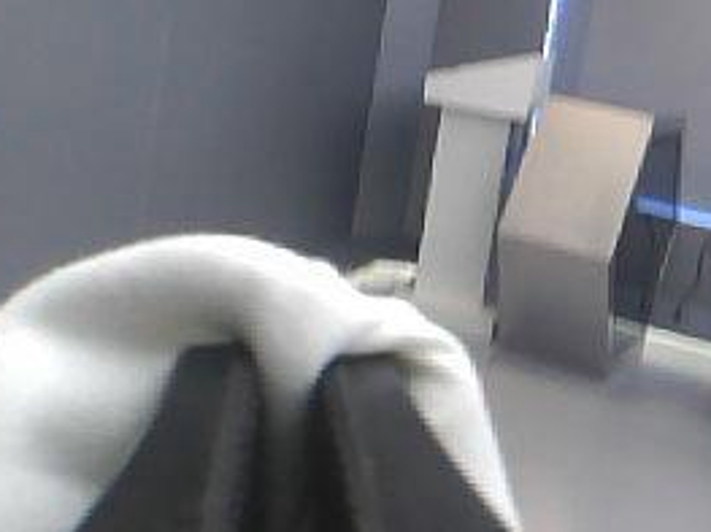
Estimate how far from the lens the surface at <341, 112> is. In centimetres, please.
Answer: The camera is 607.5 centimetres from the surface at <341, 112>.
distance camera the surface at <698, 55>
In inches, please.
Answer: 222.4 inches from the camera.
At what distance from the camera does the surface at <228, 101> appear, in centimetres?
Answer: Around 498.3 centimetres.
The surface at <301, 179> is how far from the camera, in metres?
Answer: It's about 5.833 metres away.
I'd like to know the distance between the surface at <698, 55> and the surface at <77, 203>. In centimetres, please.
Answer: Around 281.6 centimetres.
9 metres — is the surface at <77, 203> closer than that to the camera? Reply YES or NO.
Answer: YES
